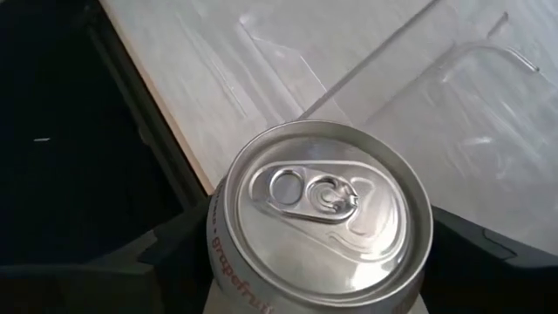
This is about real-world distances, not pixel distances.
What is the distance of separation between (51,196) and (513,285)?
12.58 inches

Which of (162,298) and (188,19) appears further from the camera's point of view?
(188,19)

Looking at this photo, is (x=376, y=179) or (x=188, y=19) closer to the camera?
(x=376, y=179)

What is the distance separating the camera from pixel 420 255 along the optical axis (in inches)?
2.91

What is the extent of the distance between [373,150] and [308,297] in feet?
0.157

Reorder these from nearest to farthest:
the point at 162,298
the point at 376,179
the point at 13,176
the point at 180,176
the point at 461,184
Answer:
the point at 162,298 < the point at 376,179 < the point at 461,184 < the point at 180,176 < the point at 13,176

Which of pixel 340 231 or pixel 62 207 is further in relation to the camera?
pixel 62 207

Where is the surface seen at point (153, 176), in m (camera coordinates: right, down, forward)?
(-0.106, 0.015, 0.231)

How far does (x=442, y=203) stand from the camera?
0.606ft

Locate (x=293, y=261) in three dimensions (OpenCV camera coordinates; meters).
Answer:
(0.003, 0.026, 0.072)

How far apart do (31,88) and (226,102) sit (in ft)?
0.650

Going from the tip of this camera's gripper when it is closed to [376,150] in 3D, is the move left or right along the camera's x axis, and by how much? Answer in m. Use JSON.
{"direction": "right", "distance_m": 0.019}

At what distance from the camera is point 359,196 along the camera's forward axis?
81 millimetres

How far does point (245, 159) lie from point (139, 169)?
0.612 feet

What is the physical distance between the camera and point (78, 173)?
0.248 meters

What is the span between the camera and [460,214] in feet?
0.597

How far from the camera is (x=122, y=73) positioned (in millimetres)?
248

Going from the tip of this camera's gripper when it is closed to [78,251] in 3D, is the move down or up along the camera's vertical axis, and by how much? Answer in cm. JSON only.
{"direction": "down", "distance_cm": 6.1}

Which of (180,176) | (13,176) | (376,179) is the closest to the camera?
(376,179)

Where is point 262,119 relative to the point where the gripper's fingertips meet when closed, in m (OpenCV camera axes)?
(-0.026, -0.048, 0.108)

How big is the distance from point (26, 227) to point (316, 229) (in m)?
0.302

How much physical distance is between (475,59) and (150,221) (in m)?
0.265

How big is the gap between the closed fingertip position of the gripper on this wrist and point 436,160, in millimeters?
122

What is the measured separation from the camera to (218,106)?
22.6cm

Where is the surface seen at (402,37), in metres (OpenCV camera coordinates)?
(0.084, -0.085, 0.199)

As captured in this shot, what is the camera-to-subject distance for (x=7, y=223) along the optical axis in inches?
10.19

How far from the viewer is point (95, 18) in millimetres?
256
